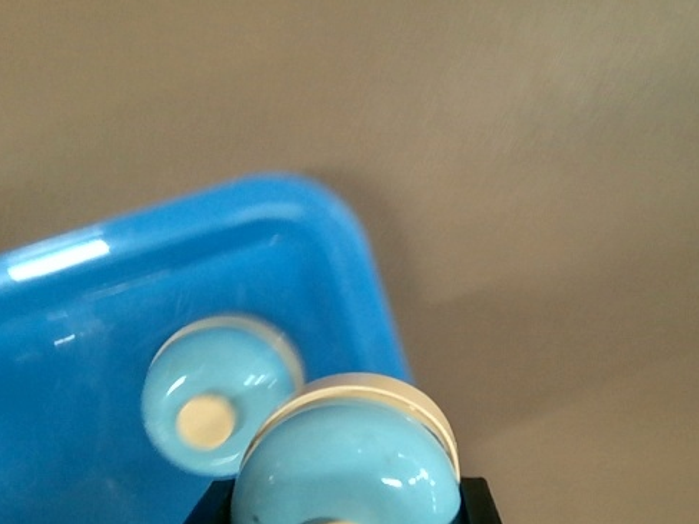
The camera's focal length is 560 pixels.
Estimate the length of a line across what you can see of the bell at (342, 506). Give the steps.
Physical span ≈ 5.4 cm
Endpoints: (232, 506), (460, 506)
Span in the image = 460 - 232 = 228 px
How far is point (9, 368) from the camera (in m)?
0.232
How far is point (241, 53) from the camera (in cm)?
22.0
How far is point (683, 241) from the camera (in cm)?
24.1
